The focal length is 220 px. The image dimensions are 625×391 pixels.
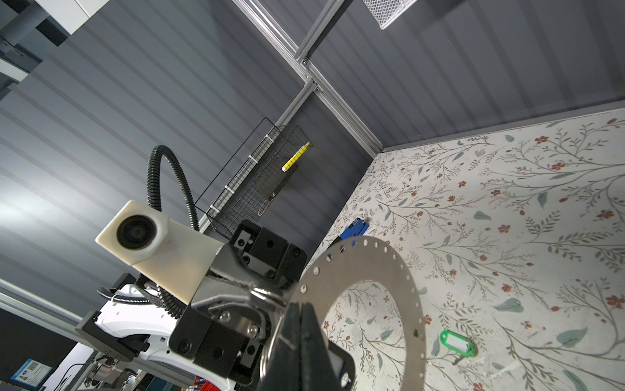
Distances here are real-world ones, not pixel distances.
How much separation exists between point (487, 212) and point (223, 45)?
2.771 feet

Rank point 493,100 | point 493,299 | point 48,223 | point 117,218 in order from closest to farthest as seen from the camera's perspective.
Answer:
point 117,218 → point 493,299 → point 493,100 → point 48,223

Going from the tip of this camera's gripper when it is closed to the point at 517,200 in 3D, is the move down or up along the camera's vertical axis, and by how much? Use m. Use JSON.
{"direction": "up", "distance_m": 0.034}

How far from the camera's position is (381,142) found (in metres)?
0.913

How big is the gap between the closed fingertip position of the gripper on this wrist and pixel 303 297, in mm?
23

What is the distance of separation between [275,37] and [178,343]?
862 mm

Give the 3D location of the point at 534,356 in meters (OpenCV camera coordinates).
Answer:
(0.288, 0.191, 0.270)

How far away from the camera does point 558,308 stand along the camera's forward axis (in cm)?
27.9

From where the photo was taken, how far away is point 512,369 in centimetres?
27.7

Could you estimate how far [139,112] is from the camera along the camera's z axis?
2.134 ft

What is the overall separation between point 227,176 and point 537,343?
0.750 m

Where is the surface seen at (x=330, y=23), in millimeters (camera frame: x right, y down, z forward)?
(84, -437, 611)

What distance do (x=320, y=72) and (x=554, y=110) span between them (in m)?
0.623

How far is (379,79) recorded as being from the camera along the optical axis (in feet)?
2.174

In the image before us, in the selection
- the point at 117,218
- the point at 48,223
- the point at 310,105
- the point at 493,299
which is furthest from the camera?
the point at 310,105

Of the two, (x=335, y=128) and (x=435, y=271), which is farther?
(x=335, y=128)

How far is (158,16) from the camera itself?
663mm

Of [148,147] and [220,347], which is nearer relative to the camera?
[220,347]

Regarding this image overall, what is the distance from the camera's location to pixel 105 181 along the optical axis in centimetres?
62.4

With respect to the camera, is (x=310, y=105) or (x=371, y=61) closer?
(x=371, y=61)

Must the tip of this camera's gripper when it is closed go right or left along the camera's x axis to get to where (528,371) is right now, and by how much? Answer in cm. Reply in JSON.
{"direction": "right", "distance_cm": 27.9}

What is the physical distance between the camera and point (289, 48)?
783mm

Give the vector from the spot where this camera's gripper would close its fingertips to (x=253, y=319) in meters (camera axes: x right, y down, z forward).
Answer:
(-0.032, 0.033, 0.057)

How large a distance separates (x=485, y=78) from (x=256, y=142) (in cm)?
63.7

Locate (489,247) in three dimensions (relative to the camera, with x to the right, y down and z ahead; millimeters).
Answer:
(328, 92, 380)

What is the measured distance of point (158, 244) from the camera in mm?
157

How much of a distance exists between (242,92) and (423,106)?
57.6cm
